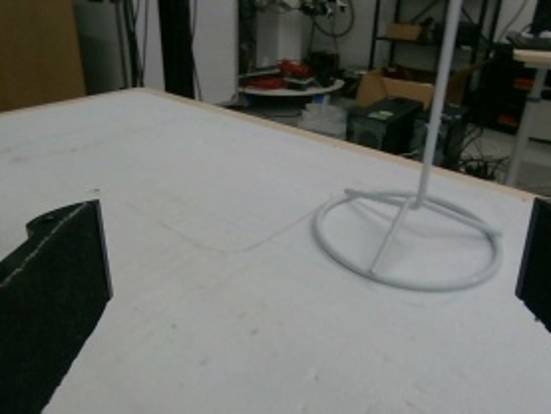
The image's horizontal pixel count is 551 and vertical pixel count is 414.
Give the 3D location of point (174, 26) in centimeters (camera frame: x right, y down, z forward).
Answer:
(-34.4, -61.1, 144.5)

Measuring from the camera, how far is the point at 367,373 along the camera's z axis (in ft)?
0.705

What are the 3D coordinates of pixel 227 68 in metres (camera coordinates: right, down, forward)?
(-0.304, -0.879, 2.726)

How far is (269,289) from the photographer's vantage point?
0.269 m

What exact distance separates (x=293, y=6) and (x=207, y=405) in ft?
9.913

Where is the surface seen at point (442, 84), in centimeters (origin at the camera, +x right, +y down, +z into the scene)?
(10.6, -7.8, 27.5)

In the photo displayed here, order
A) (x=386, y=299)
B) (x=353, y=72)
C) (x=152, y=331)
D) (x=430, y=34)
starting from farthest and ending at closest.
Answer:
(x=353, y=72) > (x=430, y=34) > (x=386, y=299) > (x=152, y=331)

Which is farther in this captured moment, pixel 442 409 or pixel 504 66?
pixel 504 66

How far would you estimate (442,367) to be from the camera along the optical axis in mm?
219

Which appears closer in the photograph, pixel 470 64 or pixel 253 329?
pixel 253 329

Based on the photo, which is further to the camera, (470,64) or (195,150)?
(470,64)

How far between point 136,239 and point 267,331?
0.131 meters

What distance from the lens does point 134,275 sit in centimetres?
27.6

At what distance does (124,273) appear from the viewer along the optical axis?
279 mm

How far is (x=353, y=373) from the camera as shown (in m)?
0.215

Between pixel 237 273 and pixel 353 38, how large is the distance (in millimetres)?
3566

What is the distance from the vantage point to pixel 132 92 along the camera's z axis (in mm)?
699

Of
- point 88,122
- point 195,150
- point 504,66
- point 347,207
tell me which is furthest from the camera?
point 504,66

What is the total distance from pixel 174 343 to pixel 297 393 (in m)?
0.070

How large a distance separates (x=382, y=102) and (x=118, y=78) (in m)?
1.389

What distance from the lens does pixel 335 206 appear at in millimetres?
369

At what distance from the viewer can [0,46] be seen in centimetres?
169.7

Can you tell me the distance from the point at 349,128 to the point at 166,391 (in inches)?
63.91
